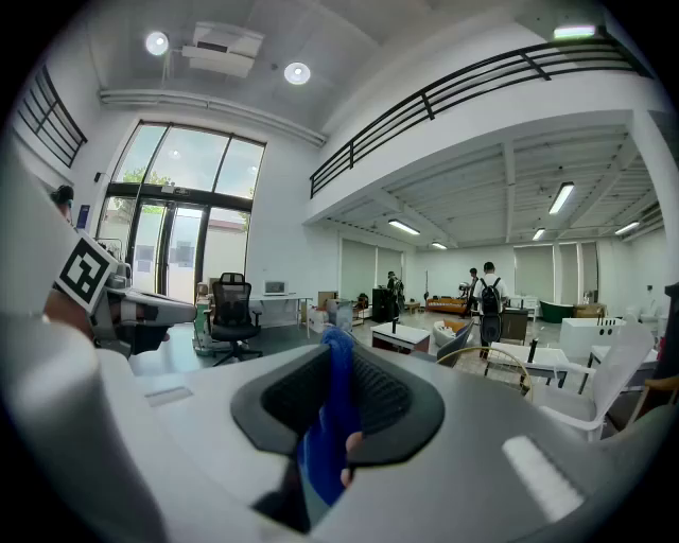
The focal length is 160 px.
As for the spot at pixel (332, 260) and the spot at pixel (214, 243), the farther away is the spot at pixel (332, 260).
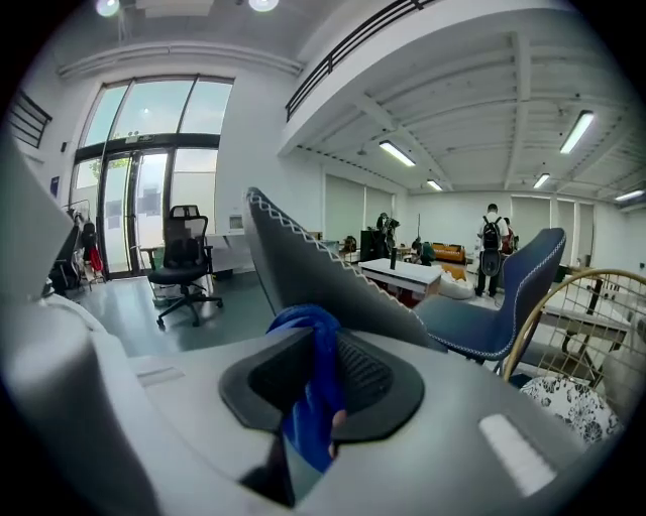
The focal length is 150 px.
As for the spot at pixel (212, 260) and the spot at pixel (328, 291), the farther away is the spot at pixel (212, 260).
